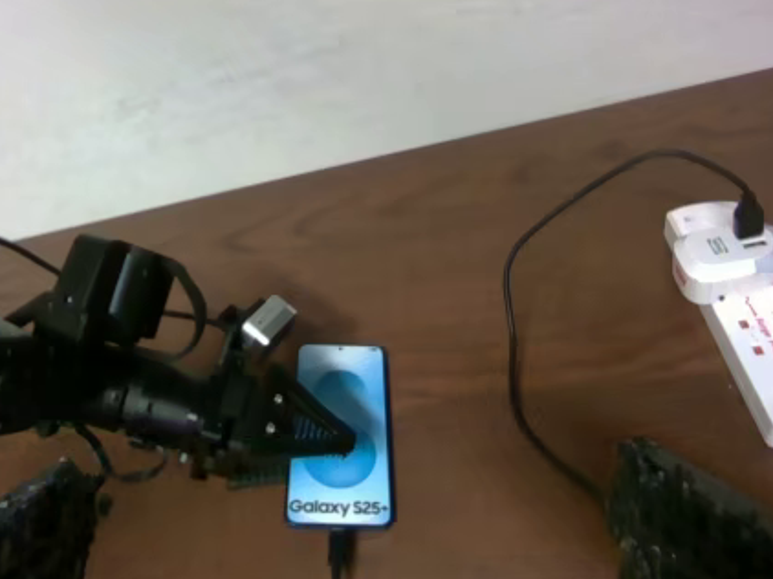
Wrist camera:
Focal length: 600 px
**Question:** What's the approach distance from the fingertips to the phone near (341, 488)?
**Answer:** 9.9 in along the approach axis.

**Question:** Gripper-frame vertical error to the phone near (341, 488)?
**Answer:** Move the gripper 9.0 in down.

